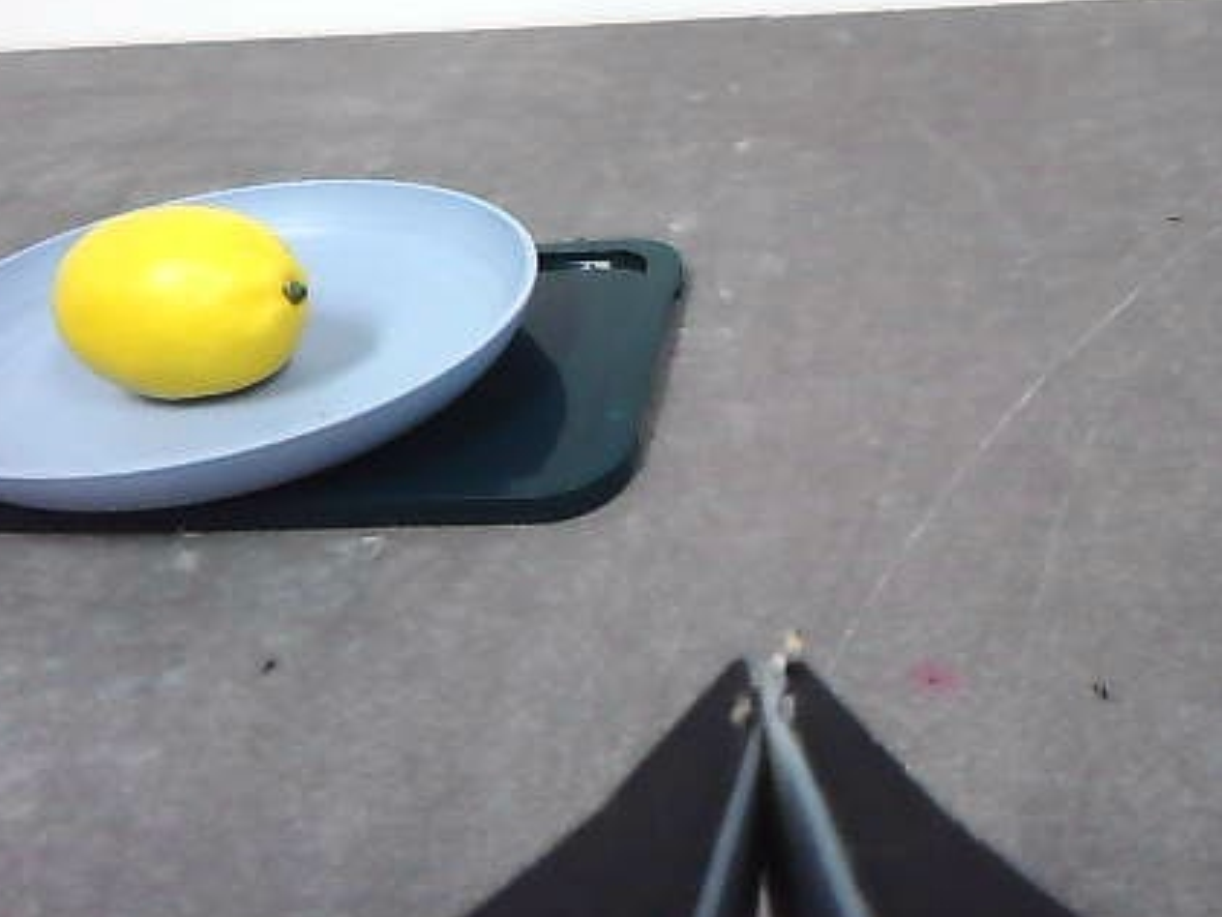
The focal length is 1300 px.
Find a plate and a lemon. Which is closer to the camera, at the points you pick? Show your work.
Plate: pixel (425, 271), depth ≈ 45.9 cm
Lemon: pixel (178, 300), depth ≈ 37.5 cm
Compare the depths: 37.5 < 45.9
Closer: lemon
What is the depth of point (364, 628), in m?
0.328
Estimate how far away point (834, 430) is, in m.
0.387
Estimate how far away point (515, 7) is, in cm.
75.8
